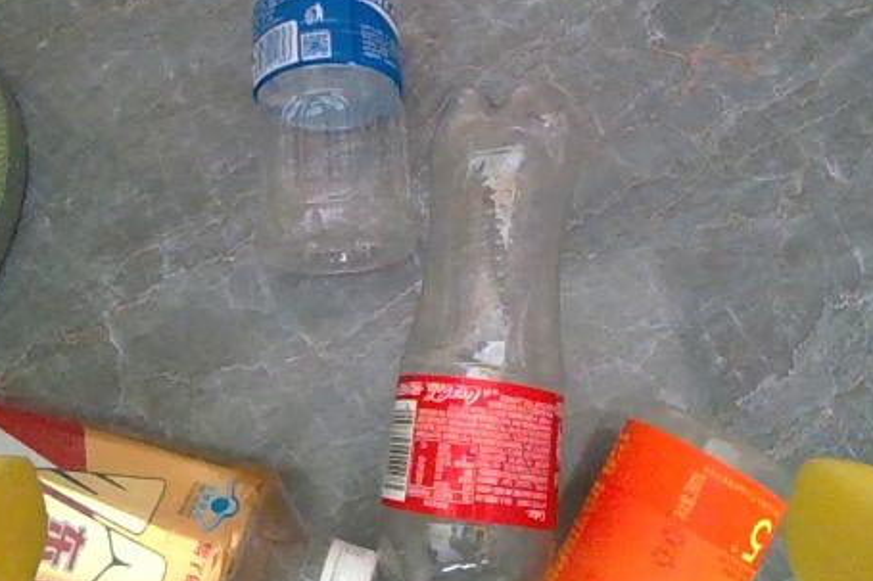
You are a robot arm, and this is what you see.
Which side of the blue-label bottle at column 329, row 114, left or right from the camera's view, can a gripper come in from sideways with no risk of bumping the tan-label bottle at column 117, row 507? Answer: right
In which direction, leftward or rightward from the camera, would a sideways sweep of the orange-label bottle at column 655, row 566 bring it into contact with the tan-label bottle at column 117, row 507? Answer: leftward
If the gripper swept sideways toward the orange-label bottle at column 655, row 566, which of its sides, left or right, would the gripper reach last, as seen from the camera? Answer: right
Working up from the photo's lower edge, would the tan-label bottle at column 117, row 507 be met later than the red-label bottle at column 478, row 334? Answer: no
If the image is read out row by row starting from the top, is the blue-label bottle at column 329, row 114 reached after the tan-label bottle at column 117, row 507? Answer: no
